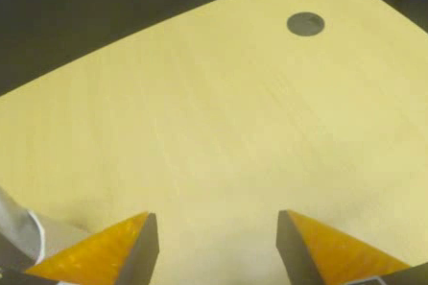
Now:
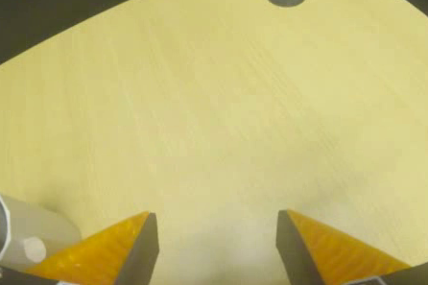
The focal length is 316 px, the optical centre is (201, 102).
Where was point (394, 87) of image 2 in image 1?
[406, 113]
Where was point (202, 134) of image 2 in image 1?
[224, 157]
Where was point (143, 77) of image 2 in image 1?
[168, 101]
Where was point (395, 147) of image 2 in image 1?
[405, 170]
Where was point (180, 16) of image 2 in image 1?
[203, 42]
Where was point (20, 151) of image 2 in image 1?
[46, 167]
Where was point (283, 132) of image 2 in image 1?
[300, 156]
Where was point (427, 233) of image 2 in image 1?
out of view
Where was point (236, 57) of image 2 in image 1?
[257, 83]
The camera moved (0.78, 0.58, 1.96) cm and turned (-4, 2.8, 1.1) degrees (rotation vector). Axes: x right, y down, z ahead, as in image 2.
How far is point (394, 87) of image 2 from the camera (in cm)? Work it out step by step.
Same point in image 1: (406, 113)
Lens distortion: too large to triangulate
Estimated depth ≈ 29.4 cm
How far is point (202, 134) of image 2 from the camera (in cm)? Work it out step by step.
Same point in image 1: (224, 157)
Lens distortion: too large to triangulate
Estimated depth ≈ 31.4 cm
